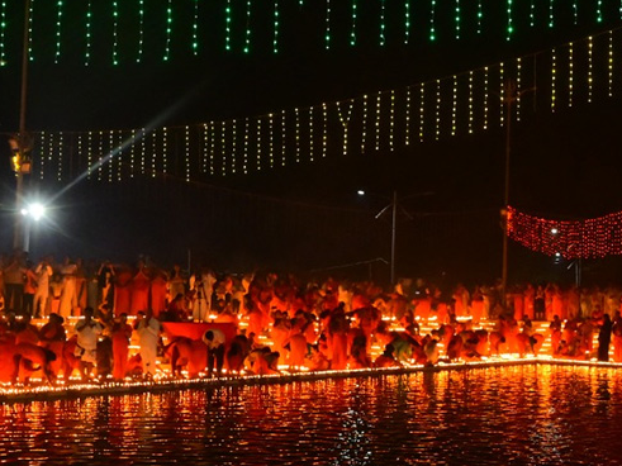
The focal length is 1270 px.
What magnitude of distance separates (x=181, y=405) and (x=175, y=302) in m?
10.4

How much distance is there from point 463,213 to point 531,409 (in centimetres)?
3760

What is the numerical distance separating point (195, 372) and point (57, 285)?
733cm

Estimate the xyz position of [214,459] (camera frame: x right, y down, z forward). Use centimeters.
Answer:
(-100, 238, 1361)

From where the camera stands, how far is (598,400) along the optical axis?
21.3 metres

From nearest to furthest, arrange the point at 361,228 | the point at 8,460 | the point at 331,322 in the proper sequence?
the point at 8,460
the point at 331,322
the point at 361,228

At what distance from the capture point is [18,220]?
1108 inches

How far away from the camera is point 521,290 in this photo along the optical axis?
42316mm

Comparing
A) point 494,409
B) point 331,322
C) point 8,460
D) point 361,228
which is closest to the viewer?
point 8,460

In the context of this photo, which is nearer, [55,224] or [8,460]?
[8,460]

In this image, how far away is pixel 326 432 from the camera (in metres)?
16.2

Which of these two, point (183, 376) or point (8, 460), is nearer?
point (8, 460)

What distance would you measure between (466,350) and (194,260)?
19678mm

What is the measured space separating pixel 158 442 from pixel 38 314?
1472 cm

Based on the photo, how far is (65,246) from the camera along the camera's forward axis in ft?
163

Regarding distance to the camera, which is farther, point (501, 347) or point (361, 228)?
point (361, 228)

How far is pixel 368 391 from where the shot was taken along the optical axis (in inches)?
891

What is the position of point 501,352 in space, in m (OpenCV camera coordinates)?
(5.22, 3.31, 34.76)

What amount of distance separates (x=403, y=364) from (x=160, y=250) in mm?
23041

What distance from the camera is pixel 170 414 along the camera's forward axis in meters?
18.0

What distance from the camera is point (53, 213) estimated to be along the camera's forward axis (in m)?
48.9

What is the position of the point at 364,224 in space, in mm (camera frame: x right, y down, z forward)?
(2295, -350, 54911)

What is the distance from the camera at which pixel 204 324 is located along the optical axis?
26486mm
